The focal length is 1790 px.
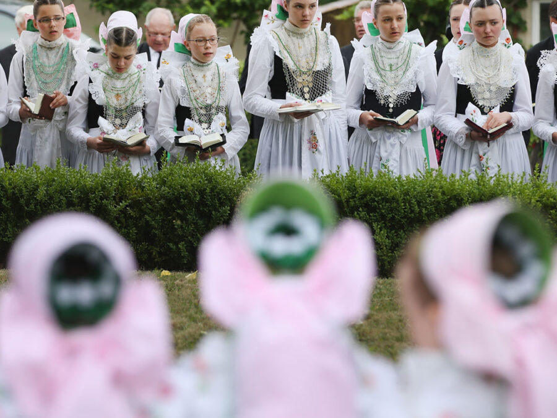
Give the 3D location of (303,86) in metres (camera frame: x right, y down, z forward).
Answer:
(0.18, -0.89, 13.09)

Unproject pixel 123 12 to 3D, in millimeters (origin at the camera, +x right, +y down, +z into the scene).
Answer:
(-1179, -1496, 13632)

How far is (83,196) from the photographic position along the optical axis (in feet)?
38.4

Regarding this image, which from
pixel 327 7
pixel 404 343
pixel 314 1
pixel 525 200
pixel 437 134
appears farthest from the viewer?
pixel 327 7

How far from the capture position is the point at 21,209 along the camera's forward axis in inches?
467

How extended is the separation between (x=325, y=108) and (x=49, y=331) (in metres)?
8.43

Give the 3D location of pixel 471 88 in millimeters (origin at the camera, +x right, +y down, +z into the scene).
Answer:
(1413, -884, 13142)

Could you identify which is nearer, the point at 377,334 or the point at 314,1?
the point at 377,334

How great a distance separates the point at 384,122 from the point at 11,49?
5376 mm

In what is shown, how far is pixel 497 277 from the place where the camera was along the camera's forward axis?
12.8 ft

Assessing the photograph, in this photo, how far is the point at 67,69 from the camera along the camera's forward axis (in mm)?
14132

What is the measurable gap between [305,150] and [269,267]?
29.8 feet

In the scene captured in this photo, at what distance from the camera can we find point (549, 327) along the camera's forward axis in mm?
3995

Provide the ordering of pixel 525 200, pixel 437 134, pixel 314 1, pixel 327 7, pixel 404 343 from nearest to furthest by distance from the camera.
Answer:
pixel 404 343 → pixel 525 200 → pixel 314 1 → pixel 437 134 → pixel 327 7

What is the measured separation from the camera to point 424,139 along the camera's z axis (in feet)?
46.9

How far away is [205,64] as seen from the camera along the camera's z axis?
43.0ft

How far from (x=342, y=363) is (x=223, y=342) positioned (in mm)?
332

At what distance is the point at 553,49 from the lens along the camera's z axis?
44.7ft

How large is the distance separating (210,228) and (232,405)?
753 cm

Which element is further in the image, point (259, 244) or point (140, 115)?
point (140, 115)

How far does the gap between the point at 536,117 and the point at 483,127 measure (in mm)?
893

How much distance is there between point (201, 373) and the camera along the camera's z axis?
4.16 metres

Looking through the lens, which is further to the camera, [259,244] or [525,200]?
[525,200]
